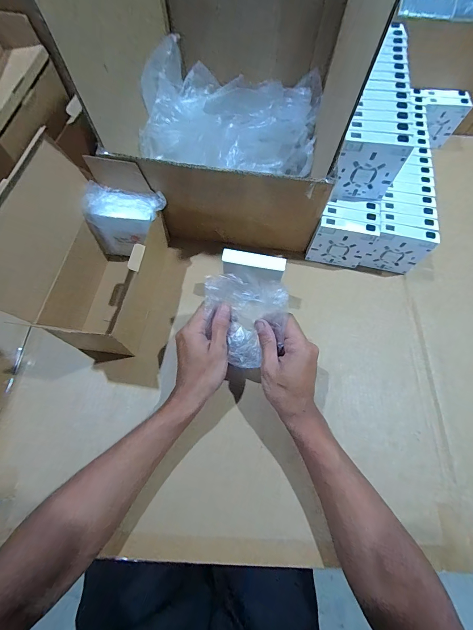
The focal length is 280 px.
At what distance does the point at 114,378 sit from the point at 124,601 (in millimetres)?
277

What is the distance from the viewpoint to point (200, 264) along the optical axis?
1.566 ft

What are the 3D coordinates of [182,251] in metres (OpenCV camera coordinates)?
(-0.096, -0.112, 0.502)

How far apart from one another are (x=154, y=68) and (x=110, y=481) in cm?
57.4

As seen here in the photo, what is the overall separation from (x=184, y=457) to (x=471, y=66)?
0.819 m

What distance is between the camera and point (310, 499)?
1.141 ft

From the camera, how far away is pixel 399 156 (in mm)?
364

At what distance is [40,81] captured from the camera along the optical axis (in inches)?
19.20

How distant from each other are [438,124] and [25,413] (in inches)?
33.70

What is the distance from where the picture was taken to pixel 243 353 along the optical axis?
35.7cm

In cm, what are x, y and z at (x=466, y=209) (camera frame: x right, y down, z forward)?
(45.0, -20.6, 55.3)

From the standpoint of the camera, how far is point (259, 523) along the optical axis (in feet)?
1.111

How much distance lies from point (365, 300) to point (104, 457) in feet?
1.398

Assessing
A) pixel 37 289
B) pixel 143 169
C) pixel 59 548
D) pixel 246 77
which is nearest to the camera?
pixel 59 548

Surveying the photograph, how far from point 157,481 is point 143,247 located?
0.295 metres

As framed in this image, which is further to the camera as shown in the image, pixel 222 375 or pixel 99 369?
pixel 99 369

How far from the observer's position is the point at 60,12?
257 millimetres

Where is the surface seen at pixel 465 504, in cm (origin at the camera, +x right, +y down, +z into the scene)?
(28.6, 23.6, 35.2)

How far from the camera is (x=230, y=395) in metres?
0.393

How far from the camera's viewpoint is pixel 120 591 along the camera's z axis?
364 millimetres

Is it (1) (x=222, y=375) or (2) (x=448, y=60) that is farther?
(2) (x=448, y=60)

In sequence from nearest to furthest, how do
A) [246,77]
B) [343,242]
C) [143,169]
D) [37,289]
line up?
[37,289], [143,169], [343,242], [246,77]

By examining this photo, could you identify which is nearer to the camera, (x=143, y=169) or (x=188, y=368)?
(x=188, y=368)
